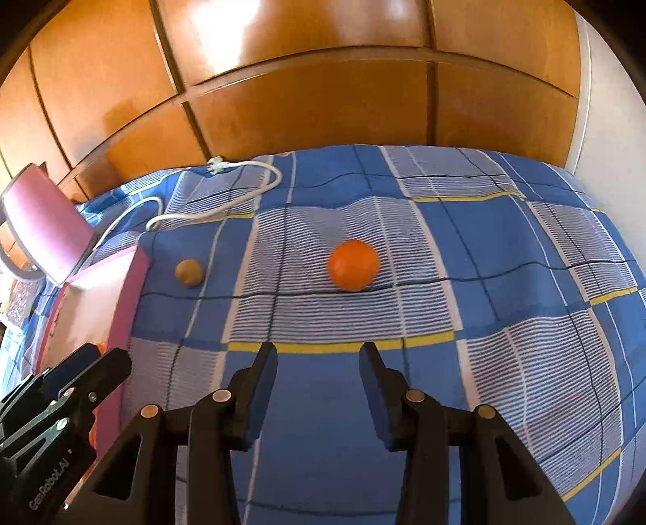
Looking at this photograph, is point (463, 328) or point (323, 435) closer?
point (323, 435)

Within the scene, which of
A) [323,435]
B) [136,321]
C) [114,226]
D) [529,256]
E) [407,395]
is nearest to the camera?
[407,395]

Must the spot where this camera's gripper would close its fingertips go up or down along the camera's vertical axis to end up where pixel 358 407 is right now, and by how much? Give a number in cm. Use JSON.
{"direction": "down", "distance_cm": 3.9}

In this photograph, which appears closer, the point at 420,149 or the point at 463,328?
the point at 463,328

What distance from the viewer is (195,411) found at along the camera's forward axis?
0.065 m

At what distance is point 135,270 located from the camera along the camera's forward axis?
22.1 centimetres

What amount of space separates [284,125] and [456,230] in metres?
0.299

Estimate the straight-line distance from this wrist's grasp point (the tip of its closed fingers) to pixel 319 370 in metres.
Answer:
0.033

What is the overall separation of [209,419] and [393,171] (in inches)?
12.28

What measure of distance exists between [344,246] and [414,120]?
306 mm

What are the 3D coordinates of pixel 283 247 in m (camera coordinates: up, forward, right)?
(0.032, 0.231, -0.032)

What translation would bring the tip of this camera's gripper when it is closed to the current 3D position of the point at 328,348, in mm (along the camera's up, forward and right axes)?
(-8, 35, 6)

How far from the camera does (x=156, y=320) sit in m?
0.202

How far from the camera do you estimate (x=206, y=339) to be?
183 millimetres

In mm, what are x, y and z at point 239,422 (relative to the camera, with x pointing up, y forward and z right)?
(-44, 66, -24)

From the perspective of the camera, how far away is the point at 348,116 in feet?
1.054

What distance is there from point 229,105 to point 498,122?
457 millimetres

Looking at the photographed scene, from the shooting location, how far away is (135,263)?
22.3 cm

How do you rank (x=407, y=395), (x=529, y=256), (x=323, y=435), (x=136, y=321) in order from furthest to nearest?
1. (x=136, y=321)
2. (x=529, y=256)
3. (x=323, y=435)
4. (x=407, y=395)

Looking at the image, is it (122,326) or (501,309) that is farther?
(122,326)

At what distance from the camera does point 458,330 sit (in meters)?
0.152

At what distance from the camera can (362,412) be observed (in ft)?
0.436

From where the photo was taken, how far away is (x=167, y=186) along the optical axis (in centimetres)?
36.1

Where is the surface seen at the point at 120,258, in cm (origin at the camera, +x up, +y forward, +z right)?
(3.0, 23.6, -24.3)

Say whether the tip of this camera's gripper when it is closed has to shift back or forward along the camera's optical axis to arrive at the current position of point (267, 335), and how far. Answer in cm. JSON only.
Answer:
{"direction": "forward", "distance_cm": 4.7}

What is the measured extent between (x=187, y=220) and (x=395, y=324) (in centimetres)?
25.8

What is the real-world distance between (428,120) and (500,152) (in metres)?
0.143
